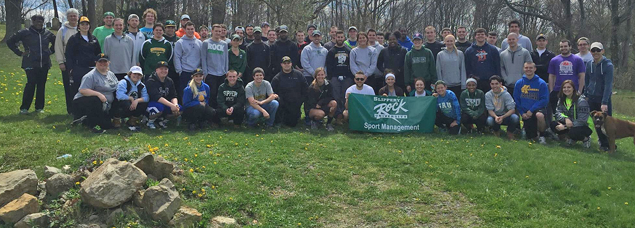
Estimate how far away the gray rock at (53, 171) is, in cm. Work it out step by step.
Edge pixels: (43, 171), (61, 171)
Physical size ≈ 25.6 cm
Size in the image = 61 - 43 = 18 px
Focal length ≈ 440 px
Depth = focal length · physical size / size in the image = 440 · 25.6 / 18 = 625.8 cm
